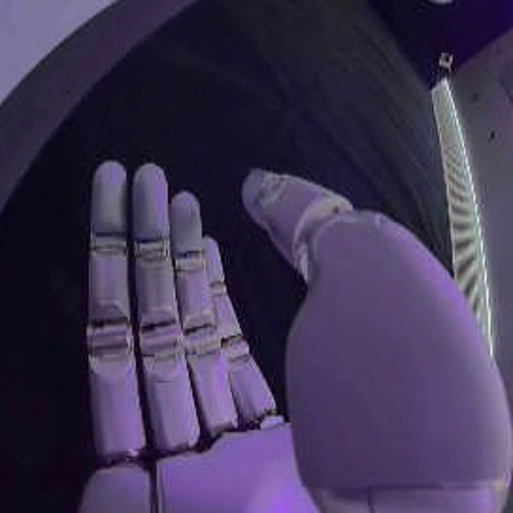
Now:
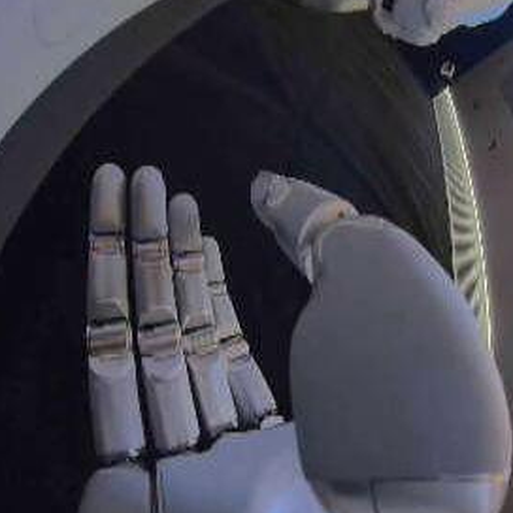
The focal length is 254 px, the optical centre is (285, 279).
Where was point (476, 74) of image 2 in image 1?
[474, 64]
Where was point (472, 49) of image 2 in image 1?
[469, 40]
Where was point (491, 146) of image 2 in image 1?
[490, 138]
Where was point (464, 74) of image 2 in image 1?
[462, 65]
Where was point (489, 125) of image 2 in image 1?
[488, 117]
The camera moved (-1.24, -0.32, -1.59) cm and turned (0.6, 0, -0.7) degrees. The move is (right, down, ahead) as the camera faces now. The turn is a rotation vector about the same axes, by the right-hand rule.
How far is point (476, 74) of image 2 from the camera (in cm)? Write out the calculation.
Match in image 1: (474, 64)
Lens distortion: too large to triangulate
Depth by eye ≈ 175.6 cm
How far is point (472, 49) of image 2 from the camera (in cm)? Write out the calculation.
Match in image 1: (469, 40)
Lens distortion: too large to triangulate
Depth by eye ≈ 169.0 cm
